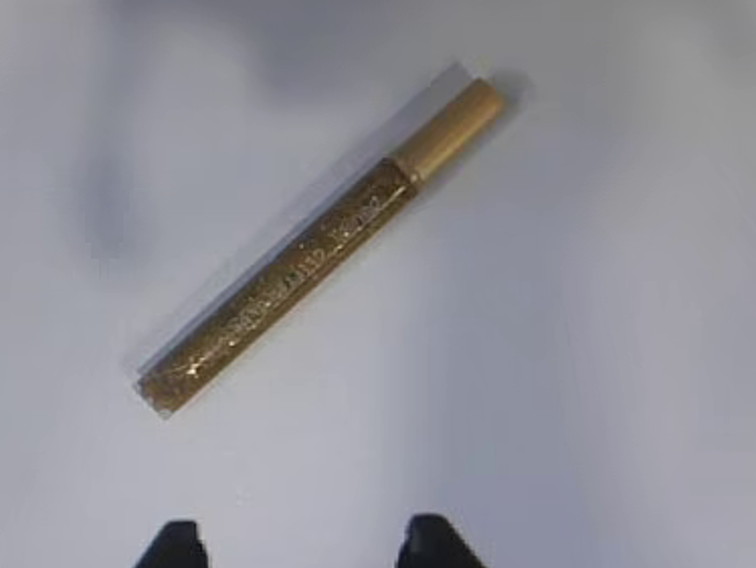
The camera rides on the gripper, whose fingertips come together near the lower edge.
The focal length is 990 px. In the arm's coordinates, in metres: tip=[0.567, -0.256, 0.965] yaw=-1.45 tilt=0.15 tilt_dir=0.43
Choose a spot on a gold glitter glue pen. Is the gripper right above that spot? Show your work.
Gold glitter glue pen: pixel (385, 191)
Where the gripper would land: (311, 268)
Gap right in the image ≈ 0.020 m
Gap up in the image ≈ 0.022 m
Image right, in the arm's axes = (cos(yaw), sin(yaw)) = (cos(-1.45), sin(-1.45)) = (0.121, -0.993)
Image up, in the arm's axes = (-sin(yaw), cos(yaw)) = (0.993, 0.121)
Move = gap right × image right + gap up × image up = 0.020 × (0.121, -0.993) + 0.022 × (0.993, 0.121) = (0.024, -0.017) m
New position = tip + move = (0.567, -0.256) + (0.024, -0.017) = (0.591, -0.273) m
Length of the move = √(0.024² + (-0.017)²) = 0.029 m
Lined up (within 0.02 m)? 0.029 ≥ 0.02, so no
